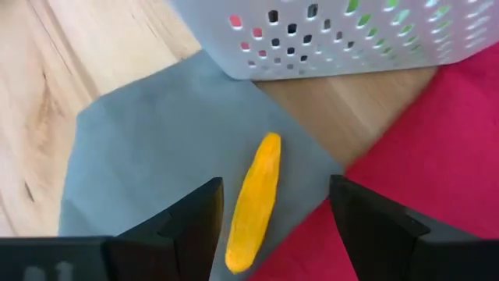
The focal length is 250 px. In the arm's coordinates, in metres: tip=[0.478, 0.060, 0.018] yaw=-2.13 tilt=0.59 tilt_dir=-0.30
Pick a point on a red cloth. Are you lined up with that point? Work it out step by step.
Red cloth: pixel (429, 166)
Spot straight below the gripper: (276, 187)
Error right in the picture ≈ 0.069 m
Error up in the picture ≈ 0.009 m
Picture right, in the arm's axes = (cos(yaw), sin(yaw)) = (cos(-2.13), sin(-2.13)) = (-0.531, -0.848)
Picture up, in the arm's axes = (-sin(yaw), cos(yaw)) = (0.848, -0.531)
Move = error right × picture right + error up × picture up = 0.069 × (-0.531, -0.848) + 0.009 × (0.848, -0.531) = (-0.029, -0.063) m
Target = tip + move = (0.478, 0.060) + (-0.029, -0.063) = (0.449, -0.003) m
Length of the move = √((-0.029)² + (-0.063)²) = 0.069 m
Lined up (within 0.02 m)? 0.069 ≥ 0.02, so no
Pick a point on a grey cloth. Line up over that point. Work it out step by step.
Grey cloth: pixel (172, 132)
Spot straight below the gripper: (276, 187)
Error right in the picture ≈ -0.055 m
Error up in the picture ≈ 0.030 m
Picture right, in the arm's axes = (cos(yaw), sin(yaw)) = (cos(-2.13), sin(-2.13)) = (-0.531, -0.848)
Picture up, in the arm's axes = (-sin(yaw), cos(yaw)) = (0.848, -0.531)
Move = error right × picture right + error up × picture up = -0.055 × (-0.531, -0.848) + 0.030 × (0.848, -0.531) = (0.055, 0.031) m
Target = tip + move = (0.478, 0.060) + (0.055, 0.031) = (0.533, 0.091) m
Length of the move = √(0.055² + 0.031²) = 0.063 m
Lined up to begin with (within 0.02 m)? 0.063 ≥ 0.02, so no
